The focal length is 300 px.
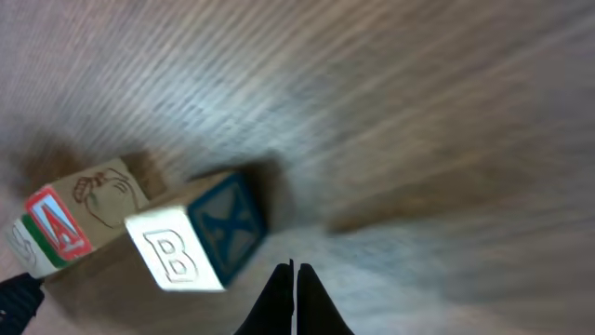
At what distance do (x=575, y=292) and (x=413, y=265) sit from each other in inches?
1.59

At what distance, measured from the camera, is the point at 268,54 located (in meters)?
0.089

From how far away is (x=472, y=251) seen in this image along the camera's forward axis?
0.087m

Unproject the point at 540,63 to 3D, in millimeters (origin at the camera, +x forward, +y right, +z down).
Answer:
(65, 54, -22)

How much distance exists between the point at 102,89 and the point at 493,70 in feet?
0.448

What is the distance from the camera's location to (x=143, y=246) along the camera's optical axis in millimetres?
96

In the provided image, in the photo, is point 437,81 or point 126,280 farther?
point 126,280

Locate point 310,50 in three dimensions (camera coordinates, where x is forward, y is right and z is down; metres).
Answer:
(0.084, 0.005, -0.032)

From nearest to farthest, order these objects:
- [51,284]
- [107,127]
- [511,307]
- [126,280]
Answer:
[511,307] < [107,127] < [126,280] < [51,284]

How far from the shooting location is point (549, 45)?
0.064 m

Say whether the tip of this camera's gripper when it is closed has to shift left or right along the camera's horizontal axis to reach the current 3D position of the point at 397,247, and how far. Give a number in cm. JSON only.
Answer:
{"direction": "right", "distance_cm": 3.3}

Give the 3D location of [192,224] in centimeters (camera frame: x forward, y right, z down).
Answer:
(8.5, -2.9, 1.6)

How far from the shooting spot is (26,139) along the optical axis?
0.161m

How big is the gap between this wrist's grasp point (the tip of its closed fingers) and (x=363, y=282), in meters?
0.028

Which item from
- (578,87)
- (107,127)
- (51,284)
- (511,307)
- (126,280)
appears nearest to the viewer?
(578,87)

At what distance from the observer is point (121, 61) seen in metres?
0.113

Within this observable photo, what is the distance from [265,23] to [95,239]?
3.99 inches

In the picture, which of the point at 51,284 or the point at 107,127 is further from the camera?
the point at 51,284

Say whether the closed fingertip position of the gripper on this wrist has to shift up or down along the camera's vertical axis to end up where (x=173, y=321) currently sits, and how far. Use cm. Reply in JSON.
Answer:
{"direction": "down", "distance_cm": 5.4}

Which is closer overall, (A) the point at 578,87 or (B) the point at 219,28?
(A) the point at 578,87

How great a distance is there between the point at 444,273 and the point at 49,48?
17.5 centimetres

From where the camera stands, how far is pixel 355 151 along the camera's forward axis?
0.090 metres

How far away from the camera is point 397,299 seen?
10.4 cm

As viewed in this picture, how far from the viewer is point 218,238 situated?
0.092 metres

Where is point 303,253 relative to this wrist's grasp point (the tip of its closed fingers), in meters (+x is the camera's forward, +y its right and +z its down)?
(0.018, 0.004, -0.002)

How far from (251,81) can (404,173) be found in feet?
0.178

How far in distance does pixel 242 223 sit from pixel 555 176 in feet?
0.289
